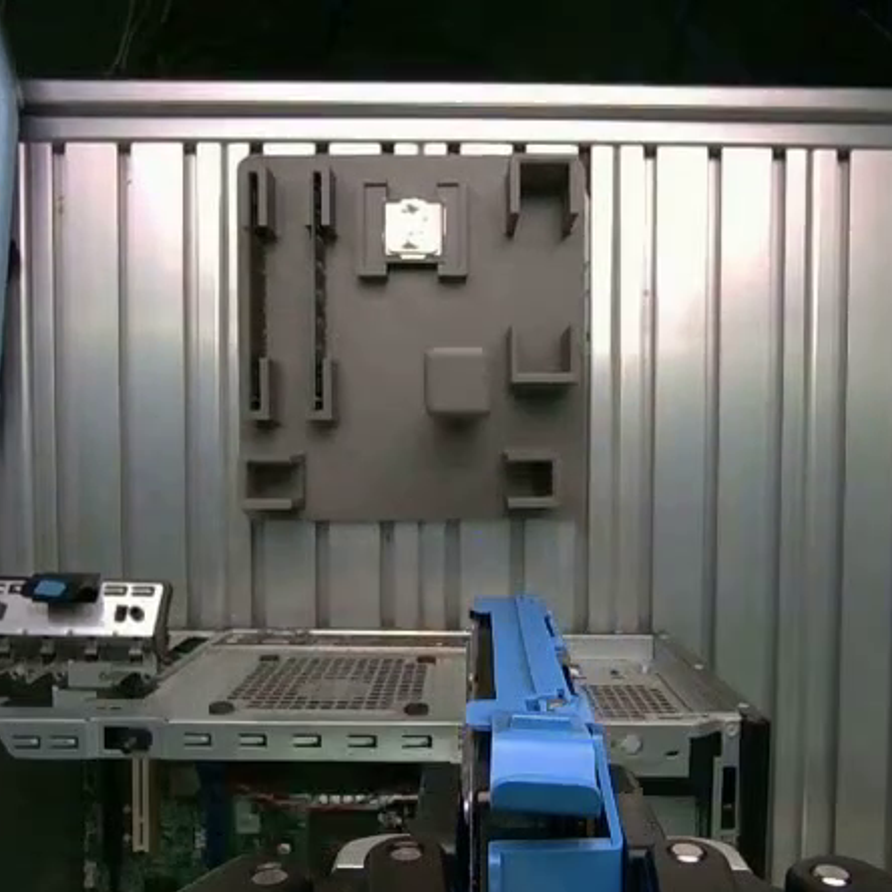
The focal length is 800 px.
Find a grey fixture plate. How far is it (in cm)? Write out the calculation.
Position in the image: (414, 332)
Endpoints: (414, 155), (414, 519)
Span in pixels = 519 - 155 = 364 px
Actual span ≈ 21.6 cm
Distance from the camera = focal length · actual span / span in pixels = 800 · 21.6 / 364 = 47.5 cm
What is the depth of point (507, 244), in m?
0.473
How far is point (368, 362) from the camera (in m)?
0.474
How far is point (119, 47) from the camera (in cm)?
129.3
